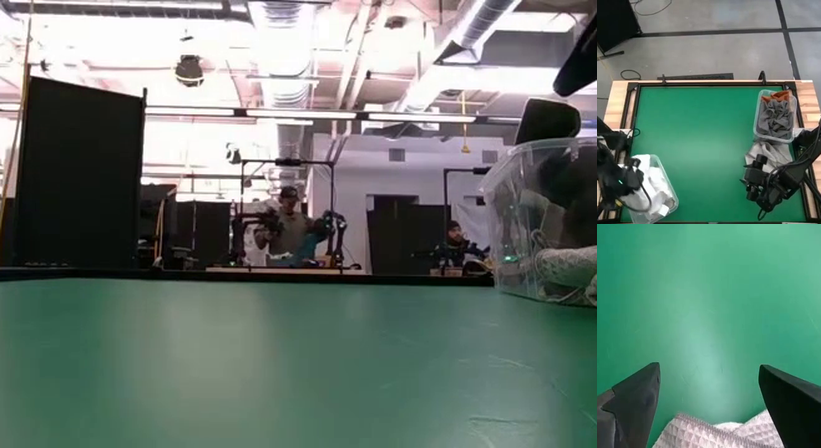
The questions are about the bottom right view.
Ignoring left-right and up-down, how far ahead of the fingers along the approach axis is the light grey waffle-weave towel at column 721, row 432? No need to be exact.
7 cm

To point my fingers straight at the light grey waffle-weave towel at column 721, row 432, up or down in my image?
down

can u tell if the light grey waffle-weave towel at column 721, row 432 is left or right of gripper
right

